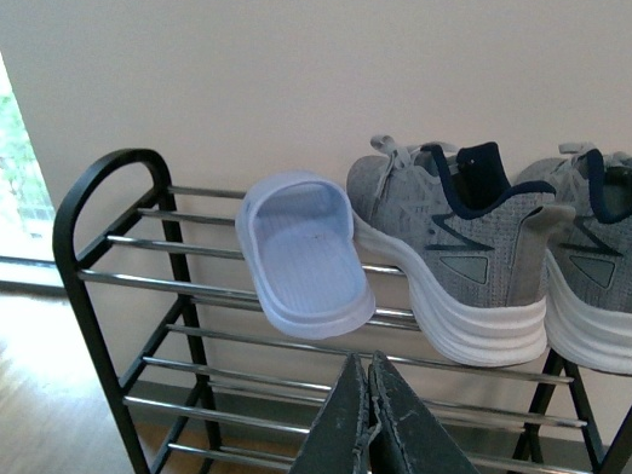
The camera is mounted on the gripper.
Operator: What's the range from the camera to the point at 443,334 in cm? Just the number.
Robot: 32.5
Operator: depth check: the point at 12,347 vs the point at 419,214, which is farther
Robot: point at 12,347
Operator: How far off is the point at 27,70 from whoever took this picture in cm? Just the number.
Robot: 57.7
